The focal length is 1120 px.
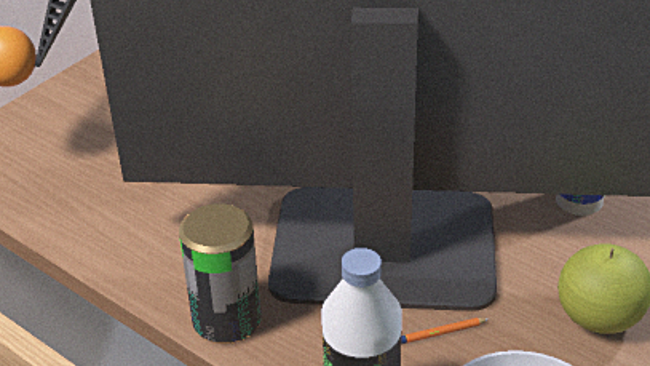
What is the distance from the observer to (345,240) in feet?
3.707

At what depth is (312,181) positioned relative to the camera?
1.081m

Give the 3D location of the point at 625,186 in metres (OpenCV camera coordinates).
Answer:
(0.278, 0.003, 1.055)

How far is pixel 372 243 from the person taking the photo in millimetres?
1089

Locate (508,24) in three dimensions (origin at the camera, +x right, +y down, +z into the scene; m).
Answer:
(0.154, -0.133, 0.957)

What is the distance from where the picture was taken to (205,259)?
38.02 inches

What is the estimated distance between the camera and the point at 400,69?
3.154ft

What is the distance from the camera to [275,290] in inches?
42.39

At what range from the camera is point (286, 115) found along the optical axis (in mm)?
1034

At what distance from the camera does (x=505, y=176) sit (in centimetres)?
105.9

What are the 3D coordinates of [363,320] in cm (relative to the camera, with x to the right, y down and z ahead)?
(2.9, 10.6, 86.1)

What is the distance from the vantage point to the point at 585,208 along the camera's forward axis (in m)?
1.160
